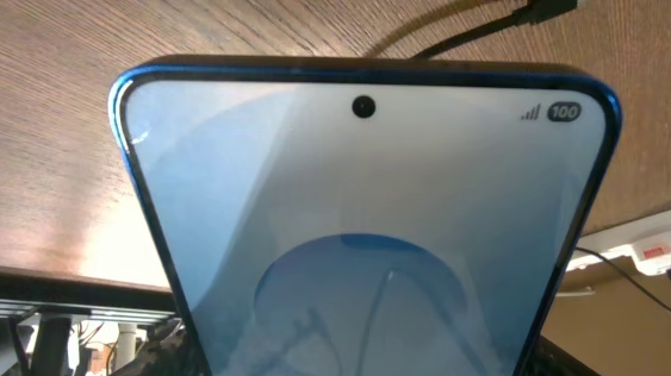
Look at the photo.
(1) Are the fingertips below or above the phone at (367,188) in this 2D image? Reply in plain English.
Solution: In the 2D image, the fingertips are below the phone at (367,188).
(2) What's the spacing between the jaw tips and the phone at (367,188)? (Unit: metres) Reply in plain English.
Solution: It's 0.048 metres.
